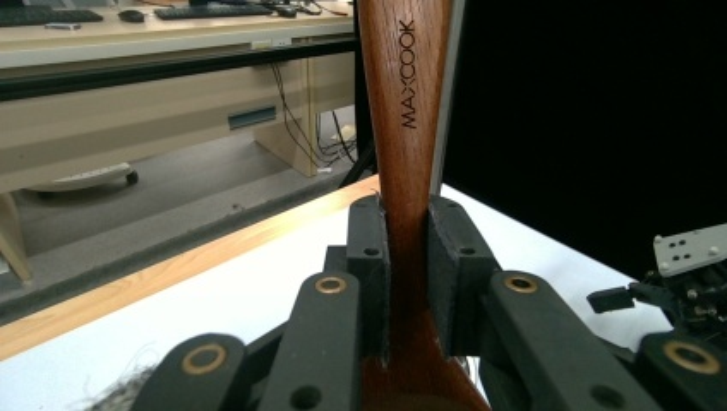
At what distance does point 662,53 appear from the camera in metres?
0.759

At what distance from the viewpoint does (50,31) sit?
3.538 feet

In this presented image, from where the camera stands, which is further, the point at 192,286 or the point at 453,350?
the point at 192,286

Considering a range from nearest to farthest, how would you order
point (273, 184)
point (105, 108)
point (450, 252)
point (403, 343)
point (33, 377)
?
point (450, 252) → point (403, 343) → point (33, 377) → point (105, 108) → point (273, 184)

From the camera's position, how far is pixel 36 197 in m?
1.632

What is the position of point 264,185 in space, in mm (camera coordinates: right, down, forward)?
(-477, -97, 1798)

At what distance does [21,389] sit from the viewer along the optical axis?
33.9 centimetres

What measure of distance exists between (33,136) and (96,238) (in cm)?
47.1

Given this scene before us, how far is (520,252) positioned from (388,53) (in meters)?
0.495

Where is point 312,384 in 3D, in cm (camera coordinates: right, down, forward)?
(-0.7, 2.3, 4.9)

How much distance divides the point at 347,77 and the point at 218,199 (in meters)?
0.822

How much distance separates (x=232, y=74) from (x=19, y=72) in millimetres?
613

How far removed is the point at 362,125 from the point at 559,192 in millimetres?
979

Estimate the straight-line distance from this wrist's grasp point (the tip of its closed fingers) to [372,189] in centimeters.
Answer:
56.8

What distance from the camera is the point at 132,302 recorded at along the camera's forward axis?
0.445 m

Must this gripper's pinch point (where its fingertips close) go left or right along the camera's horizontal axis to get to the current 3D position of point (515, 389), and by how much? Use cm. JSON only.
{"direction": "right", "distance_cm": 1.7}

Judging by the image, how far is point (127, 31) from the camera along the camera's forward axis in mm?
1148

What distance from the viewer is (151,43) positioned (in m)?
1.136

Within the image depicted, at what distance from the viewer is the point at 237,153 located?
2.058 m

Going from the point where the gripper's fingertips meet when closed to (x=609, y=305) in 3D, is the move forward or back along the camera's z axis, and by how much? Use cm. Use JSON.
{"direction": "forward", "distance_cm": 28.3}

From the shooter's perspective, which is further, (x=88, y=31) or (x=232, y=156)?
(x=232, y=156)

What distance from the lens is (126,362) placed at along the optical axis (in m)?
0.364

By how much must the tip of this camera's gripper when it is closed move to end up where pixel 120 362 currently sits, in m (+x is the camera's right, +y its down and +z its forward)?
(-0.249, 0.147, 0.250)

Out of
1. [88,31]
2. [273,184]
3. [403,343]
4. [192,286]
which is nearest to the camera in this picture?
[403,343]

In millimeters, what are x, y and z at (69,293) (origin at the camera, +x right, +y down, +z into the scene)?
(-967, 289, 1212)

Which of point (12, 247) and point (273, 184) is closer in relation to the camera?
point (12, 247)

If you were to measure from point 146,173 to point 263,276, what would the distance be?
1.684m
